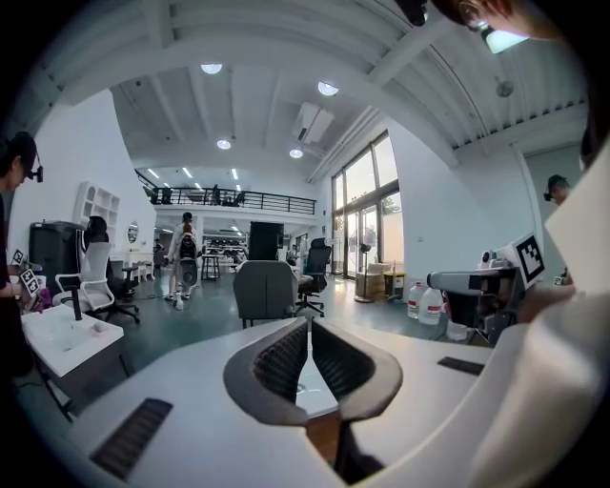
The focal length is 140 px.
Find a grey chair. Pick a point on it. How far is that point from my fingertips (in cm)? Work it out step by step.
Where the fingertips would meet: pixel (317, 312), depth ≈ 11.0 cm
Grey chair: pixel (266, 291), depth ≈ 92.2 cm
Ahead = object depth − fingertip depth = 92.2 − 11.0 = 81.2 cm
Right of the fingertips ≈ -28.2 cm
Down from the fingertips ≈ 24.5 cm
Straight-line distance = √(ahead² + right² + down²) = √(81.2² + (-28.2)² + 24.5²) = 89.4 cm
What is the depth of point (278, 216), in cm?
626.2
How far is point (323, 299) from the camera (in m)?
2.698
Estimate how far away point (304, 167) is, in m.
6.696
